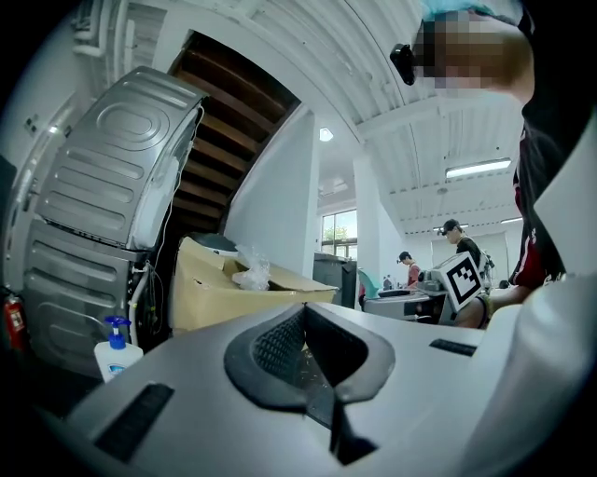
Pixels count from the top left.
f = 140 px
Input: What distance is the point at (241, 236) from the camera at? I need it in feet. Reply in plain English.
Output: Roughly 5.4 feet from the viewpoint.
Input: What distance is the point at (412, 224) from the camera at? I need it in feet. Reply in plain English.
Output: Roughly 13.8 feet from the viewpoint.
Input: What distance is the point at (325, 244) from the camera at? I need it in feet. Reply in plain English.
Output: Roughly 13.9 feet from the viewpoint.
